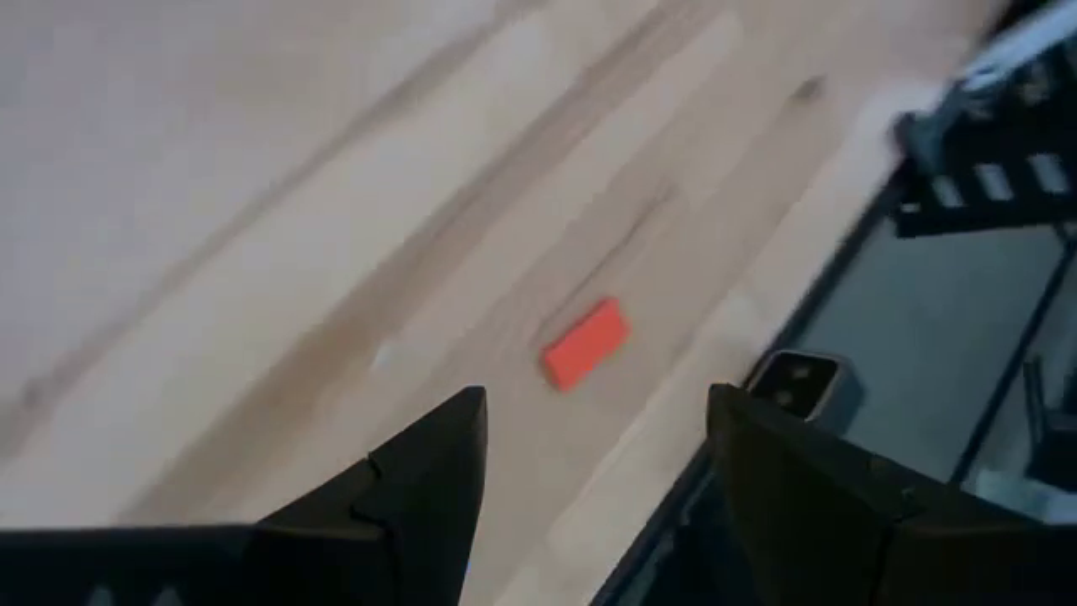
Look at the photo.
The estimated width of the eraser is 0.9 inches.
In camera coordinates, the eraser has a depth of 10.0 inches.
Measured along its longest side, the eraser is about 1.9 inches.
